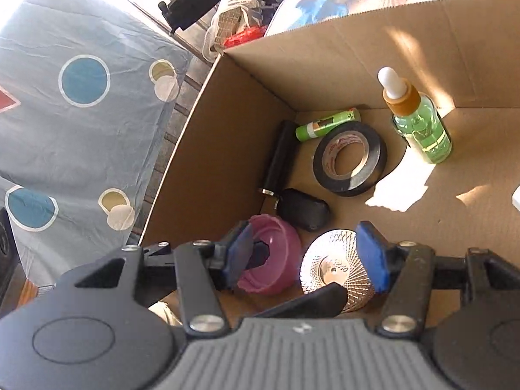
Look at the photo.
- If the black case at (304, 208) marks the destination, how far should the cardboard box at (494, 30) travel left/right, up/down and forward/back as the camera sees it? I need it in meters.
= 0.114 to the left, then 0.126 down, then 0.131 forward
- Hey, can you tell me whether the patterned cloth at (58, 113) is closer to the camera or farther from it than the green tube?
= farther
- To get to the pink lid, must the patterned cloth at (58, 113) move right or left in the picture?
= right
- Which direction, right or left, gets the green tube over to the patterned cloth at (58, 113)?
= left
